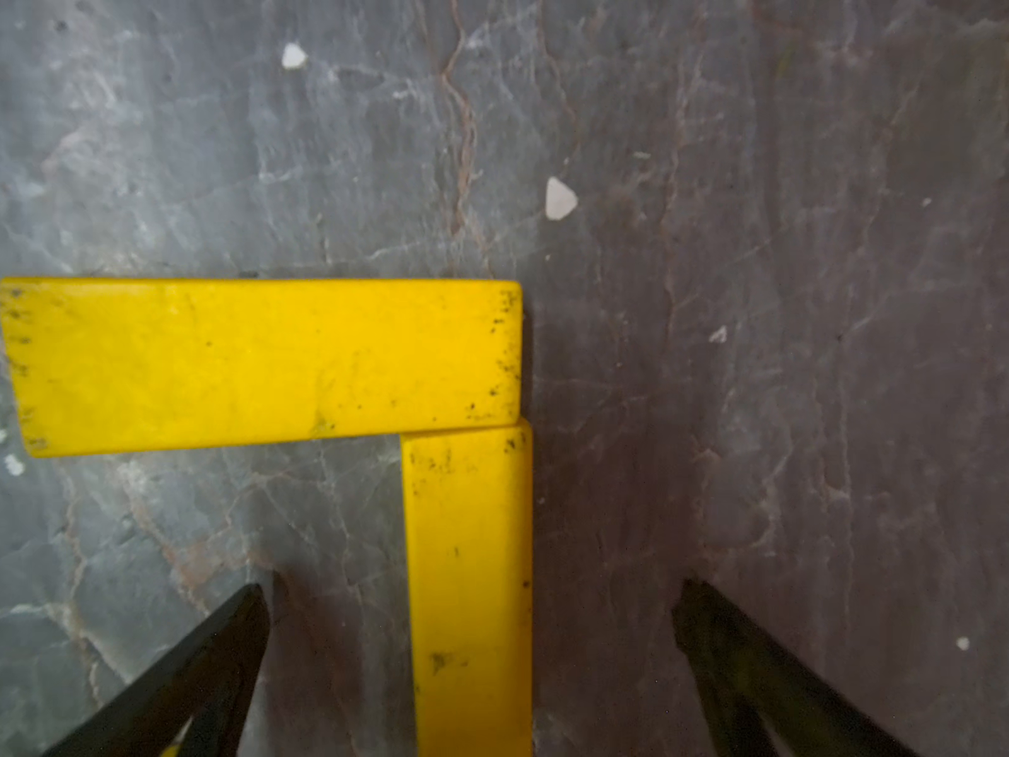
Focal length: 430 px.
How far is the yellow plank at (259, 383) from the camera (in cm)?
7.7
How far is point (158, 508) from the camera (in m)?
0.10
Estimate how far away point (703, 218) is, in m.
0.12
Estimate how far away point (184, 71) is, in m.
0.08
